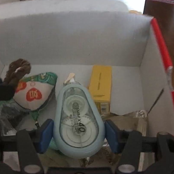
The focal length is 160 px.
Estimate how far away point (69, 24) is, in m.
0.23
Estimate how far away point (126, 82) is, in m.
0.27
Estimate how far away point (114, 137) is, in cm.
10.3
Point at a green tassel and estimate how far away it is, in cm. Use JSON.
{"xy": [34, 91], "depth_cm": 22.2}
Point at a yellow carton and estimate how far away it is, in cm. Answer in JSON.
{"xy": [101, 85], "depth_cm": 22.1}
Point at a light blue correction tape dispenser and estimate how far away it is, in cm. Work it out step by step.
Pixel: (78, 117)
Edges: (54, 116), (103, 122)
Span in pixels = sqrt((103 - 54)^2 + (122 - 116)^2) = 49 px
True span: about 4.3 cm
Distance from the camera = focal length * true span / span in pixels = 160 * 4.3 / 49 = 14.0 cm
